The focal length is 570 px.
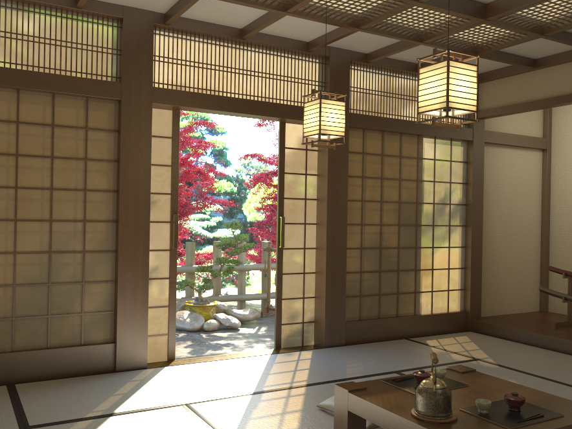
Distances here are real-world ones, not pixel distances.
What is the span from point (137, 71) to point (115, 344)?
2.25 m

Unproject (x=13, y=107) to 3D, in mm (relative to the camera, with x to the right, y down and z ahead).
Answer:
(-2076, -818, 4360)

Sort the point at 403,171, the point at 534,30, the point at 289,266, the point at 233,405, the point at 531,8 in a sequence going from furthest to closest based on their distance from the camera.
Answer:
the point at 403,171 > the point at 289,266 > the point at 534,30 > the point at 531,8 > the point at 233,405

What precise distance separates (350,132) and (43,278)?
3.27m

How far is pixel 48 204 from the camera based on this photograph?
4490 mm

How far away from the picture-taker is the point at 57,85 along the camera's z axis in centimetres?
443

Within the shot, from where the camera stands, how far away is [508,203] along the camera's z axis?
716 cm

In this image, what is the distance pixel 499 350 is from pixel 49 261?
4297 millimetres

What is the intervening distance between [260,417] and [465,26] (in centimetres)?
350

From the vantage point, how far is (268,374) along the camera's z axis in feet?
15.3

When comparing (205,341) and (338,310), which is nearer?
(338,310)

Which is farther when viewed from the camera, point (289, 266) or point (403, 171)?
point (403, 171)

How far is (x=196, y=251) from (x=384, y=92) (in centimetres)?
660

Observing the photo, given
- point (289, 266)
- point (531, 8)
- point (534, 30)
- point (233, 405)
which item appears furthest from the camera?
point (289, 266)

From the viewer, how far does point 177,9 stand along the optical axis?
15.0 feet

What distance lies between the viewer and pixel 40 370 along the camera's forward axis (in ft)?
14.5

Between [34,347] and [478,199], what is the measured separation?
4974mm

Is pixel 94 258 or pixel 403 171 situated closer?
pixel 94 258

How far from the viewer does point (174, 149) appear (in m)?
5.11

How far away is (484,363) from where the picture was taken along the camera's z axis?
5.22m

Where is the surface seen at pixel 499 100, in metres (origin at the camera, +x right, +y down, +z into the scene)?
(2.41, -1.29, 6.51)

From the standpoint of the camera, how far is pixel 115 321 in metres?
4.71

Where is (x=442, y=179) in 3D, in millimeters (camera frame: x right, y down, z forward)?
(1801, -398, 6623)
